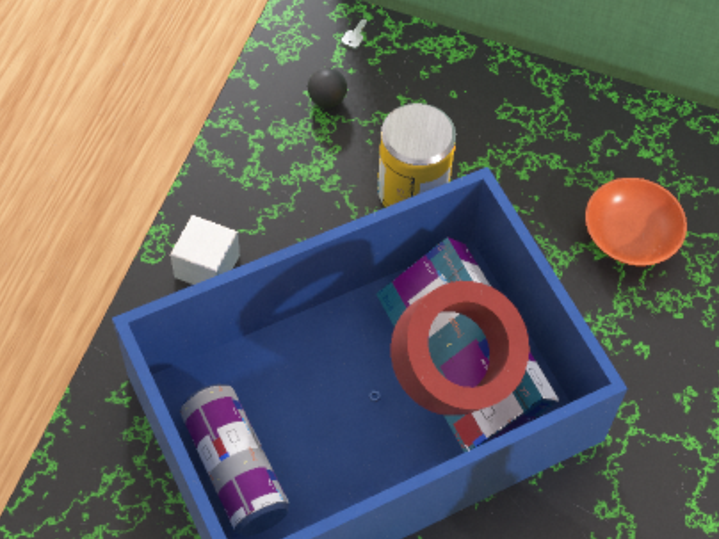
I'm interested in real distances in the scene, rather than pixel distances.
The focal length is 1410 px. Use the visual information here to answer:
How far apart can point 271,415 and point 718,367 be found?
0.443 metres

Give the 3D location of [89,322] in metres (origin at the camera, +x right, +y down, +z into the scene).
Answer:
(-0.410, 0.081, 2.187)

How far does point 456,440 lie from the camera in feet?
4.396

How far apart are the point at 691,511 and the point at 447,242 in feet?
1.121

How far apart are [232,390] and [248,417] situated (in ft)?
0.138

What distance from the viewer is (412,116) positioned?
1.391 meters

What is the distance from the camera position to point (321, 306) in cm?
140.6

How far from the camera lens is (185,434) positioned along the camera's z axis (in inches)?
52.66

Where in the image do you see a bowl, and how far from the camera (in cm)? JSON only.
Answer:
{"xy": [636, 221], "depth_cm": 146.3}

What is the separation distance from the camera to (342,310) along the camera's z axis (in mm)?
1405

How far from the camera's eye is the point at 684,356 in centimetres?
139.1

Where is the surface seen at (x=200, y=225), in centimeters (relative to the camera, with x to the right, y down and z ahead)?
(-15.6, -4.4, 139.6)

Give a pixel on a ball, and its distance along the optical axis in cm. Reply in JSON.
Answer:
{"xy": [326, 88], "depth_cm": 149.4}

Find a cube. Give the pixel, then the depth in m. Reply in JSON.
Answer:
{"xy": [203, 251], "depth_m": 1.382}

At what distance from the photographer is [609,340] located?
1.398 meters

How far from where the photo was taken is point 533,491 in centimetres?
131.9
